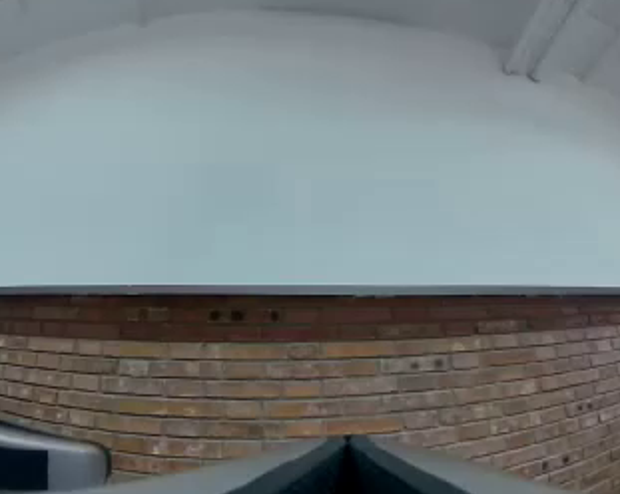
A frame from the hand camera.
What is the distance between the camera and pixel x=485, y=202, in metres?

approx. 1.049 m

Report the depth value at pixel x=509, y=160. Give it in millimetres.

approx. 1174 mm

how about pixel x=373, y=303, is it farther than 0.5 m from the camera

yes

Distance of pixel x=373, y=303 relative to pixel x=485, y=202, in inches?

approx. 23.3 in

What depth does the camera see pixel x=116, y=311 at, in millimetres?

approx. 962 mm

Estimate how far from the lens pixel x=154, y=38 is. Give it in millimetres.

approx. 1564 mm

